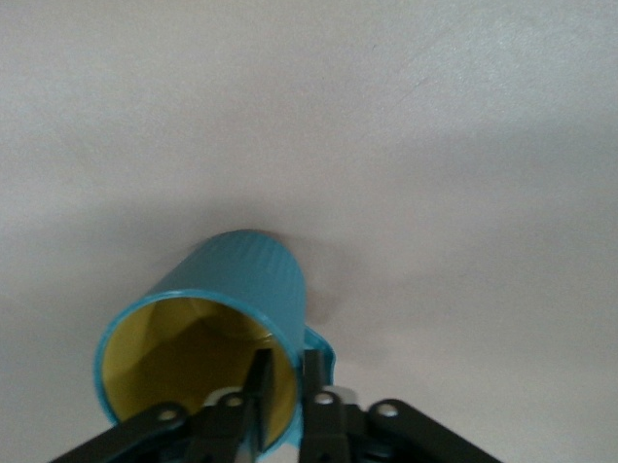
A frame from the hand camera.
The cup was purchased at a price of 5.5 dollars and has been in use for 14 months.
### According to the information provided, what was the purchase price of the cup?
The purchase price of the cup was 5.5 dollars.

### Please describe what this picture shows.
A black gripper is positioned at the open end of a blue cup with a yellow interior, which lies on its side on a plain, pale surface.

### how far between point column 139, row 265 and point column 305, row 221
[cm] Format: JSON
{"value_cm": 10.5}

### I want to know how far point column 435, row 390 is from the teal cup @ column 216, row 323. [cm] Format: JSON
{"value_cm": 14.9}

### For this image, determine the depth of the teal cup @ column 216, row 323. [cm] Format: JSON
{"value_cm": 22.8}

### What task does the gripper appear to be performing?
The gripper appears to be grasping or handling a cup that is lying on its side.

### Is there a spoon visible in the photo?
No, there is not.

